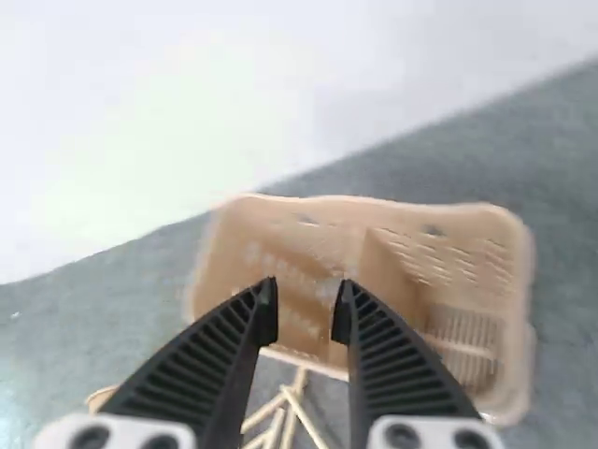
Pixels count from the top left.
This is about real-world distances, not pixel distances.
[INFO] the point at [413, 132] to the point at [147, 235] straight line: 33.1 centimetres.
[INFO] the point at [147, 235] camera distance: 51.6 centimetres.
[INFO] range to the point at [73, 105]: 35.2 centimetres.
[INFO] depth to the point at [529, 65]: 32.8 centimetres.
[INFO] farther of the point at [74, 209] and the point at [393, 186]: The point at [74, 209].
